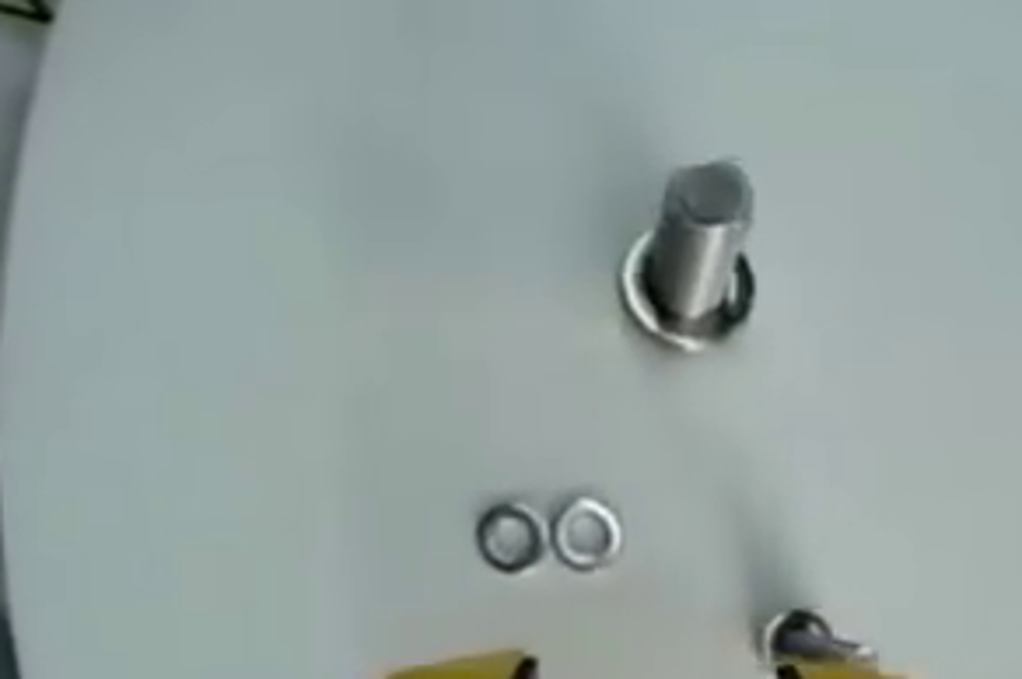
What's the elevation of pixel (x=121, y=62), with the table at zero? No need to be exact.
approx. 0 centimeters
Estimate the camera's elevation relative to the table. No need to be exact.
approx. 20 centimeters
